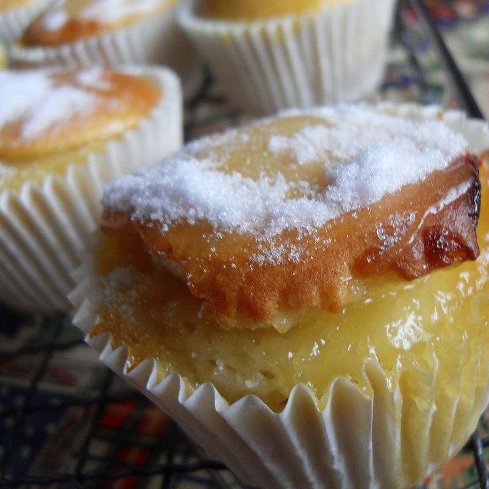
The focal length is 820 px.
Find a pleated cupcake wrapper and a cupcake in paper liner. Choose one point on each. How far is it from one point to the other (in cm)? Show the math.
Pleated cupcake wrapper: pixel (302, 51), depth ≈ 24.4 cm
Cupcake in paper liner: pixel (298, 21), depth ≈ 23.4 cm
Gap across the image ≈ 0.7 cm
Depth gap = 24.4 - 23.4 = 1.0 cm
Total distance = √(gap across the image² + depth gap²) = √(0.7² + 1.0²) = 1.2 cm
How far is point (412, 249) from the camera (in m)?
0.128
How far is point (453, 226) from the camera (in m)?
0.129
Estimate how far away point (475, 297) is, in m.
0.135
